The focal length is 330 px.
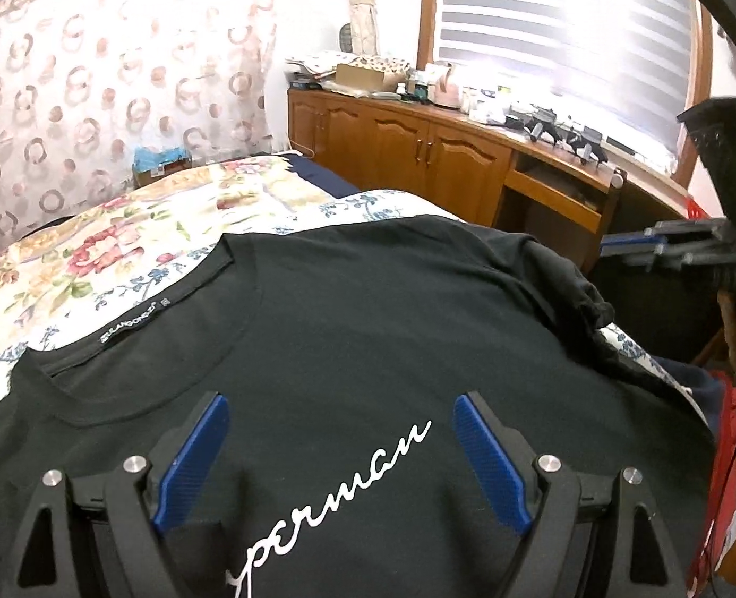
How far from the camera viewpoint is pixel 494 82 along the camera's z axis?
1.304 meters

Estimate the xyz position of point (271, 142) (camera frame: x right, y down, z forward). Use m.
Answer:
(-0.613, -1.035, 1.891)

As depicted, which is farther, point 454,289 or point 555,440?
point 454,289

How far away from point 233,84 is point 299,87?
429mm

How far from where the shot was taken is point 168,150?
1.432 m

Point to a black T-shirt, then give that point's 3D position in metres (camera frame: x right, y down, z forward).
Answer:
(372, 335), at (0.003, 0.022, 0.197)

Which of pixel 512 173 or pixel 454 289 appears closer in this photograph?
pixel 454 289

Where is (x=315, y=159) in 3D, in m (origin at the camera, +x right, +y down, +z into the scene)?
(-0.318, -0.886, 1.904)

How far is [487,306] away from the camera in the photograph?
225 millimetres

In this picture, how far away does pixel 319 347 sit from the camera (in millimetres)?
188

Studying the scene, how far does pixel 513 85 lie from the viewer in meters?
1.246

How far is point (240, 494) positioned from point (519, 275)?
0.247 metres

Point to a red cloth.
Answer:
[726,432]

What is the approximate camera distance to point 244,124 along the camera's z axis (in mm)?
1681

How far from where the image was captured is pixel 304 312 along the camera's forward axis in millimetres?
211

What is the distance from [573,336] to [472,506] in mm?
154

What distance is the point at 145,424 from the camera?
134 mm

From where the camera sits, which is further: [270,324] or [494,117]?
[494,117]

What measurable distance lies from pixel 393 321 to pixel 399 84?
1696 millimetres

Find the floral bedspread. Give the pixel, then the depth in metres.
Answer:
(133, 242), 0.739 metres
